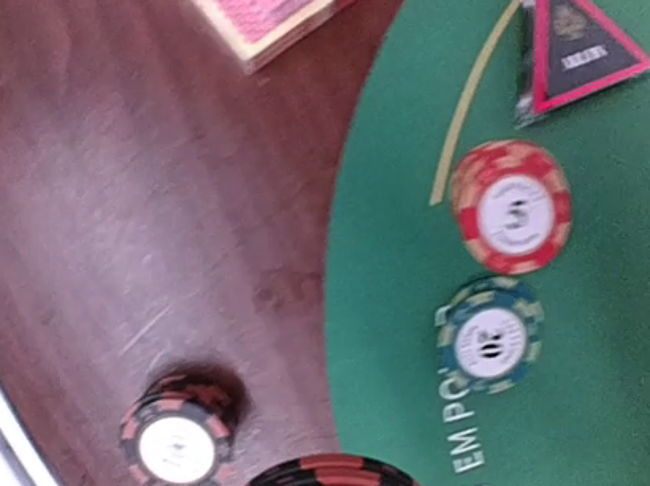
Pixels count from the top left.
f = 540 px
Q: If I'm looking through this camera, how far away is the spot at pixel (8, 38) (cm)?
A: Seen from the camera, the spot at pixel (8, 38) lies at a depth of 18.1 centimeters.
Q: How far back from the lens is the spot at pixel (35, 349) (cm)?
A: The z-distance from the camera to the spot at pixel (35, 349) is 19.1 centimeters.
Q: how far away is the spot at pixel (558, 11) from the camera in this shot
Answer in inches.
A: Seen from the camera, the spot at pixel (558, 11) lies at a depth of 7.0 inches.
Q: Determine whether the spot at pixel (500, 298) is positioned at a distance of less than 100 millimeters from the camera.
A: no
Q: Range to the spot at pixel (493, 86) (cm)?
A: From the viewpoint of this photo, the spot at pixel (493, 86) is 19.0 centimeters away.
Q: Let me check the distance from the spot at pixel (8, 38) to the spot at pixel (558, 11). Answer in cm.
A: The spot at pixel (558, 11) lies at a distance from the spot at pixel (8, 38) of about 21.5 centimeters.
